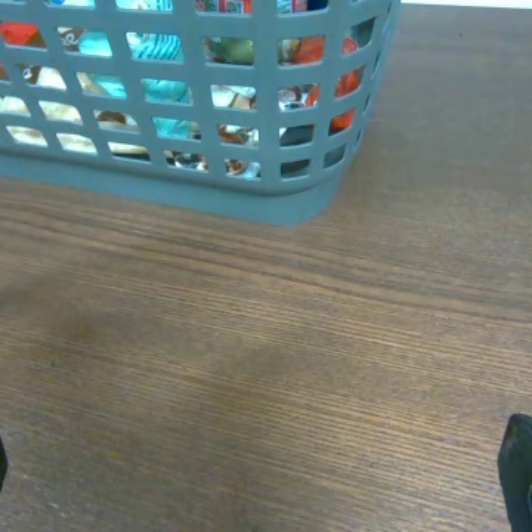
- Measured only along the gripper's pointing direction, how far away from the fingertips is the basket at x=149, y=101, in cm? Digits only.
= 18.9
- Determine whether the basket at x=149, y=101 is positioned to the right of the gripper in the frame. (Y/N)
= N.
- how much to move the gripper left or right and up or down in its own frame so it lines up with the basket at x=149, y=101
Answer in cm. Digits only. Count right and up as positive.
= (-5.6, 4.5)
